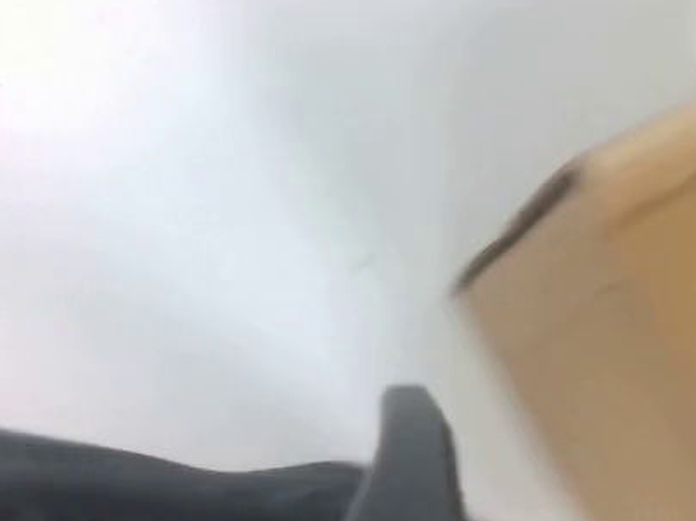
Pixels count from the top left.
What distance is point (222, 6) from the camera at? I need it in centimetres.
46.3cm.
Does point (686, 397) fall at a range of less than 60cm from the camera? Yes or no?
Yes.
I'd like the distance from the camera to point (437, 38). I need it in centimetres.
47.5cm.
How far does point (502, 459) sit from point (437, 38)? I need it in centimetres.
18.9cm.
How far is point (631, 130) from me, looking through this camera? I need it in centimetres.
47.7cm.
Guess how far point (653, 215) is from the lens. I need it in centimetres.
45.5cm.
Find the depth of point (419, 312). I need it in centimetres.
43.4cm.
